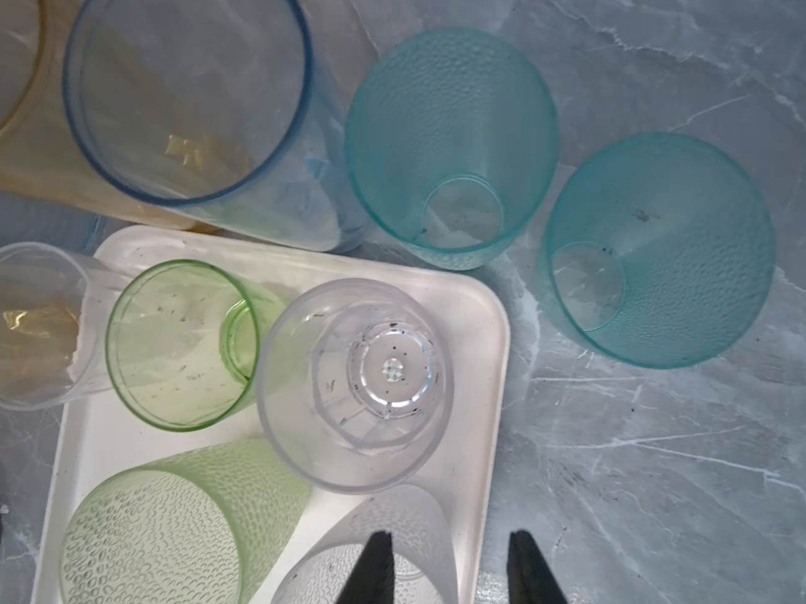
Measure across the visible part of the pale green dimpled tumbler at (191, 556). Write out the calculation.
True span ≈ 7.5 cm
Edge pixels: (97, 487), (249, 598)
Apparent span = √((249 − 97)² + (598 − 487)²) = 188 px
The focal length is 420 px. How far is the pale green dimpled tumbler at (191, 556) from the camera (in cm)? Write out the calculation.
Depth = focal length × true span / apparent span = 420 × 7.5 / 188 = 16.8 cm
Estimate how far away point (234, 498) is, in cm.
17.4
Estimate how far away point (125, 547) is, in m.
0.17
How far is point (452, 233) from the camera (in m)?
0.27
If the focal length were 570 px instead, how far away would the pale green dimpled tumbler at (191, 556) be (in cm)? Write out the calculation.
Depth = focal length × true span / apparent span = 570 × 7.5 / 188 = 22.7 cm
